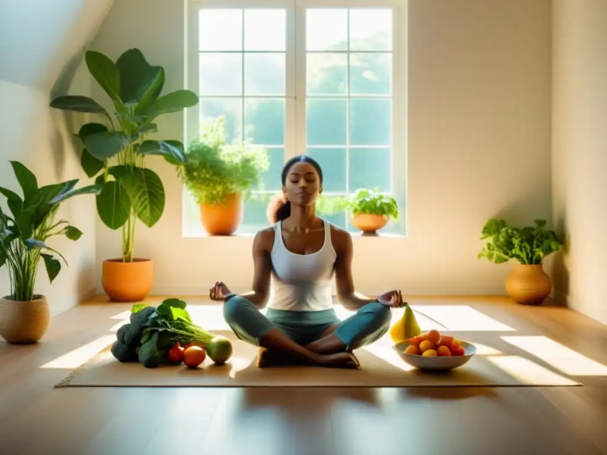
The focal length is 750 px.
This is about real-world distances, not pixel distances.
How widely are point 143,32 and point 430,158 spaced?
93.2 inches

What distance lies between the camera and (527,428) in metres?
2.42

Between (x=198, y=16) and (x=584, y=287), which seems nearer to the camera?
(x=584, y=287)

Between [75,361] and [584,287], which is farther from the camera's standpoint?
[584,287]

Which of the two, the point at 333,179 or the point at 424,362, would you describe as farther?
the point at 333,179

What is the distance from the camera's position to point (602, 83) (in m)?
4.51

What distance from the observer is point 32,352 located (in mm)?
3635

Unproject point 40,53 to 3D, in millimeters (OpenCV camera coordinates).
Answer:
(-1556, -1030, 4418)

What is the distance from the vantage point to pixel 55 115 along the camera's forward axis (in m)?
4.92

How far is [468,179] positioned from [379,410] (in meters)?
3.33

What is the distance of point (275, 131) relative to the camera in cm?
588

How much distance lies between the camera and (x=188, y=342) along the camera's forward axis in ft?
11.1

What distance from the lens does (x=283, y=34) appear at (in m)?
5.88

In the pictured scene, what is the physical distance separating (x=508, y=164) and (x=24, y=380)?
3.87 m

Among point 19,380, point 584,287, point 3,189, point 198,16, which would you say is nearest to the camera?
point 19,380

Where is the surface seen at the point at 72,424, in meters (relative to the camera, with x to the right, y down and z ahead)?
(-0.76, 0.65, 2.46)

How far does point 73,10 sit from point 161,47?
0.97 metres

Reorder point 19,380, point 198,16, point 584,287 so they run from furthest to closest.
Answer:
point 198,16, point 584,287, point 19,380

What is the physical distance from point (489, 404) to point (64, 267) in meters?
3.24

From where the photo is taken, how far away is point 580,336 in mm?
4031

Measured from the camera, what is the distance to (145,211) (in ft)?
16.5

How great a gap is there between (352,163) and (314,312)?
107 inches

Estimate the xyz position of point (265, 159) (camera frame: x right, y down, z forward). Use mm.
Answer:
(-284, -512, 5633)
